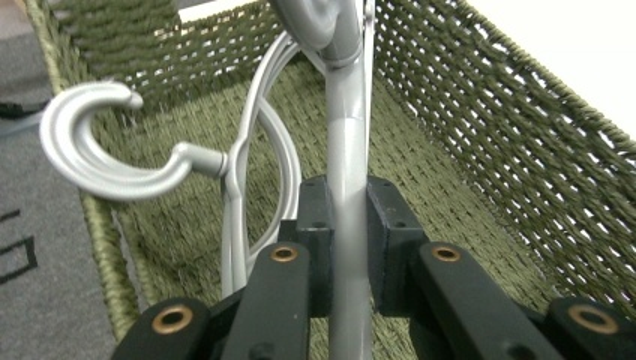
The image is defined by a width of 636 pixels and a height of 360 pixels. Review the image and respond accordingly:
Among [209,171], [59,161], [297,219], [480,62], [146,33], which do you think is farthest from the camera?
[146,33]

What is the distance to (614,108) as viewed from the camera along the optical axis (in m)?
0.349

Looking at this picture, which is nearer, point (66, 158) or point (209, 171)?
point (66, 158)

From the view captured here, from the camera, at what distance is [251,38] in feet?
1.011

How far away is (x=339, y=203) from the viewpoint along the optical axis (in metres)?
0.098

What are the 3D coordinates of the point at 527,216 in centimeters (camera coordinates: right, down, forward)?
(16.1, 2.8, 24.9)

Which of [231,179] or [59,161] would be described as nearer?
[59,161]

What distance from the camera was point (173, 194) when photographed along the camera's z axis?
0.265 m

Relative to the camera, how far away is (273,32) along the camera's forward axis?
317mm

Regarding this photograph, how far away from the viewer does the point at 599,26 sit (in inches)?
16.29

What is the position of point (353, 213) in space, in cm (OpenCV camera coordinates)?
(1.0, 1.0, 9.7)

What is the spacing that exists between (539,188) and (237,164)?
8.18 inches

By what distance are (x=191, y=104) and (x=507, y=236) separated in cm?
30.4

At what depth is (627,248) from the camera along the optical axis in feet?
0.632

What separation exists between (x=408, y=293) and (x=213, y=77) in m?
0.301

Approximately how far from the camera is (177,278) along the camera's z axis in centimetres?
23.4

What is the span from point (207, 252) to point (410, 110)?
225 millimetres
